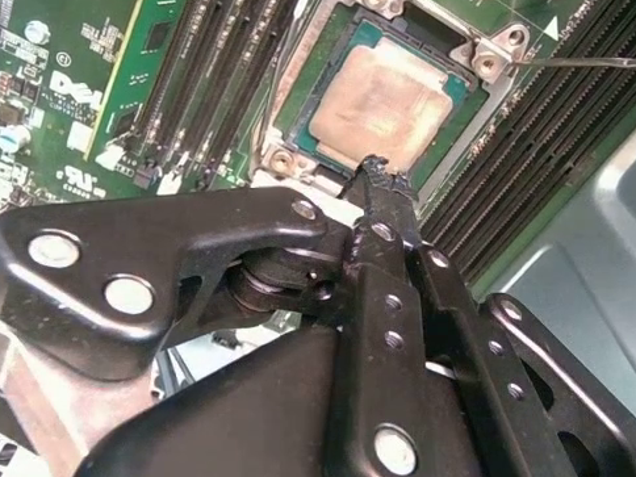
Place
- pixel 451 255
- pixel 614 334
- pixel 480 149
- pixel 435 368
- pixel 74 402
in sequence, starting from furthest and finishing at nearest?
pixel 451 255
pixel 480 149
pixel 614 334
pixel 435 368
pixel 74 402

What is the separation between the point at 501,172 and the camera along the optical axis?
0.205m

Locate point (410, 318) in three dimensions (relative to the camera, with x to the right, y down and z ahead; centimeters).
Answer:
(1.6, 1.4, 9.0)

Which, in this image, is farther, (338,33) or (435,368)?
(338,33)

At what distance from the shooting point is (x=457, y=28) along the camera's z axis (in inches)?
6.79

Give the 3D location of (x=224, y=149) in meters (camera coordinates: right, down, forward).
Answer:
(-0.037, -0.035, 0.207)

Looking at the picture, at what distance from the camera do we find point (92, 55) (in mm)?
191

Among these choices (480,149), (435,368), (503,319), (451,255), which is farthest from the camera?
(451,255)

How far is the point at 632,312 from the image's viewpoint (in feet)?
0.545

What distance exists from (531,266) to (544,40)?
9.4 cm

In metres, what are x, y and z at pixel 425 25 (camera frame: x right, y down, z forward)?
(0.037, -0.074, 0.178)

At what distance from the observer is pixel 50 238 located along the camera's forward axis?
7.1 centimetres

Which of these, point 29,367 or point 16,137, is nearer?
point 29,367

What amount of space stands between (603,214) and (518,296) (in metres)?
0.050

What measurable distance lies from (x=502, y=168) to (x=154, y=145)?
0.137m

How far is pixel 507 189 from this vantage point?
212 mm

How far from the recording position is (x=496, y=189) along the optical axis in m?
0.210

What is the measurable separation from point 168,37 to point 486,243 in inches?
5.98

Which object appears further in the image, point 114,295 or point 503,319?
point 503,319

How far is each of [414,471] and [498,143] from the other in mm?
164

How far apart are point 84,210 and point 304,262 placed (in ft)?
0.148

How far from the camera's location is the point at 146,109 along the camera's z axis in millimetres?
195

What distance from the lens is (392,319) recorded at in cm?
8.6
